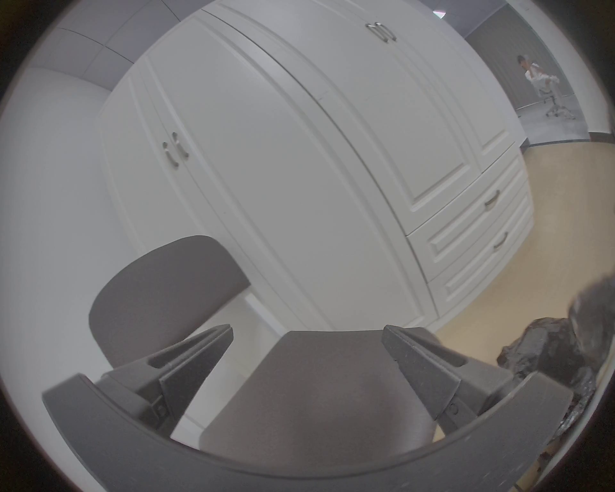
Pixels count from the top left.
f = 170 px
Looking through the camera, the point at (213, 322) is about 50.4 centimeters away.
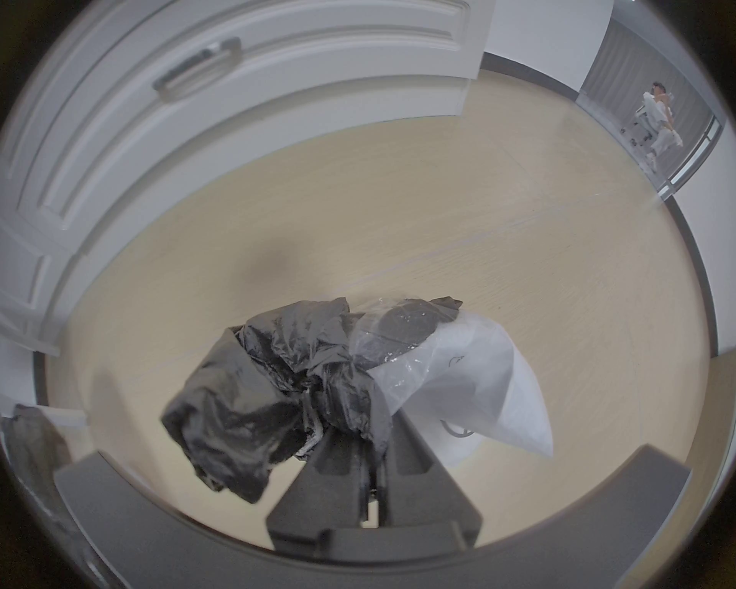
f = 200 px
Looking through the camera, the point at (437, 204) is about 20.9 centimeters away.
